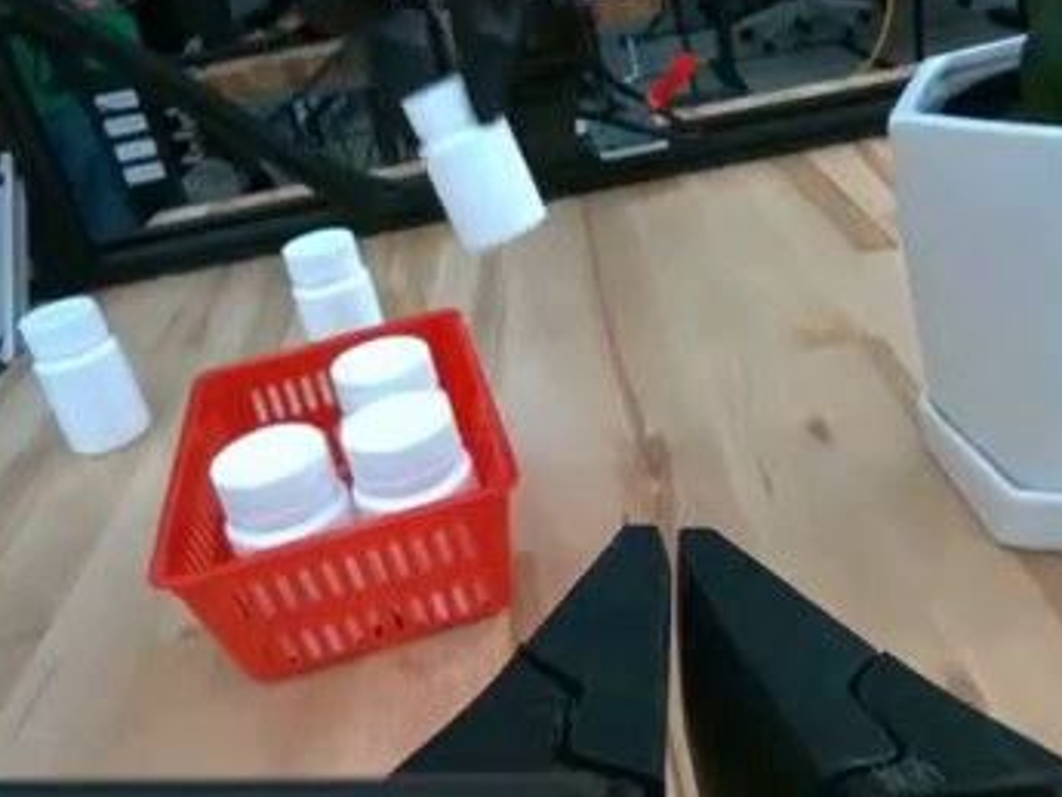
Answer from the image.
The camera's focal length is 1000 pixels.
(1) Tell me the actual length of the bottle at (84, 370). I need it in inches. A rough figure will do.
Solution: My estimate is 3in.
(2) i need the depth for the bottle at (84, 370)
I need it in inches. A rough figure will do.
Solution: It's 19in away.
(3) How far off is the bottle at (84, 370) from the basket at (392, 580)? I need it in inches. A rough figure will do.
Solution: Close to 10in.
